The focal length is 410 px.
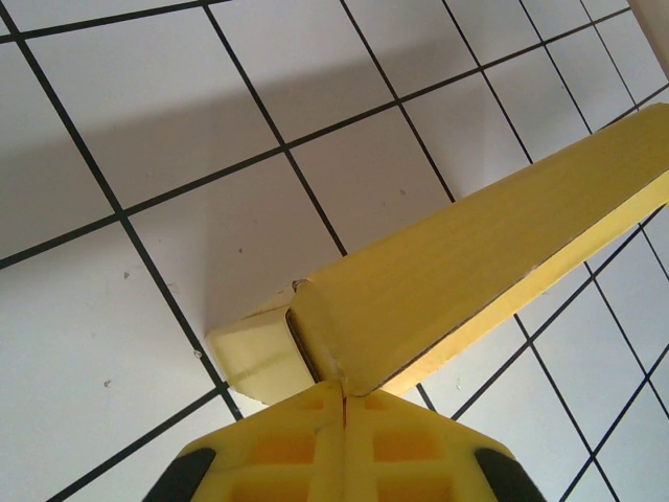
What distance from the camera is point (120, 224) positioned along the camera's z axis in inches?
8.04

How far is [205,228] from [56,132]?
8.4cm

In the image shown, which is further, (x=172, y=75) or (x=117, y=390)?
(x=172, y=75)

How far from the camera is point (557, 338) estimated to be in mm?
317

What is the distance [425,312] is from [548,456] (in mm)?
270

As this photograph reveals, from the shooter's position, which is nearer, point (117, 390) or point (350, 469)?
point (350, 469)

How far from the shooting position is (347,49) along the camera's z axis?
28.7 cm

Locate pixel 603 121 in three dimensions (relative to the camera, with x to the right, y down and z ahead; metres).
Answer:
(0.269, -0.130, 0.406)

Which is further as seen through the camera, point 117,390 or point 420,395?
point 420,395

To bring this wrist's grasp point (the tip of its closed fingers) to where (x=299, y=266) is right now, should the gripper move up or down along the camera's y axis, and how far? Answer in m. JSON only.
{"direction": "up", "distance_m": 0.027}

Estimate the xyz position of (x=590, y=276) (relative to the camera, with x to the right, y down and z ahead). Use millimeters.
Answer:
(219, 20, 349)

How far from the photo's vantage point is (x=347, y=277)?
10.0 centimetres

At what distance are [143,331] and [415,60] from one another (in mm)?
266

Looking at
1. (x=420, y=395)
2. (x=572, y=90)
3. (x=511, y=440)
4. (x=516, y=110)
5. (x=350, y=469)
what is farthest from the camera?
(x=572, y=90)

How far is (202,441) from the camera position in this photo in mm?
66

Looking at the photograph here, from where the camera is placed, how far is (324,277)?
10.0 centimetres

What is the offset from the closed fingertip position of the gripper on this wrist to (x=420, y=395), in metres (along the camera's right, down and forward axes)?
(0.053, 0.054, 0.162)

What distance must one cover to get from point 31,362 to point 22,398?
15 millimetres

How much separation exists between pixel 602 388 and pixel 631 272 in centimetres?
11.8

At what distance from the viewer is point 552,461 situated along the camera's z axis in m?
0.291

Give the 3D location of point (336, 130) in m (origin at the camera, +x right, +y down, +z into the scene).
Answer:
(0.002, -0.080, 0.269)

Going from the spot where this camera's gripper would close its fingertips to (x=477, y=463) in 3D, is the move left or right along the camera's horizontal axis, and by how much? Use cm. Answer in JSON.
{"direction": "right", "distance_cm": 2.0}

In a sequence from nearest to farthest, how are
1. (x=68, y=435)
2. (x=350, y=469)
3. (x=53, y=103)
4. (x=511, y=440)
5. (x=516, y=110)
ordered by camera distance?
1. (x=350, y=469)
2. (x=68, y=435)
3. (x=53, y=103)
4. (x=511, y=440)
5. (x=516, y=110)

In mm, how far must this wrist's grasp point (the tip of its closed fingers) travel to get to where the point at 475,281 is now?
44

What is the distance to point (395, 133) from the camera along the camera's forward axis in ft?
0.952

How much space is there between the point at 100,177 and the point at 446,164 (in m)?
0.225

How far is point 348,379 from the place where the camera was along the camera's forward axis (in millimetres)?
82
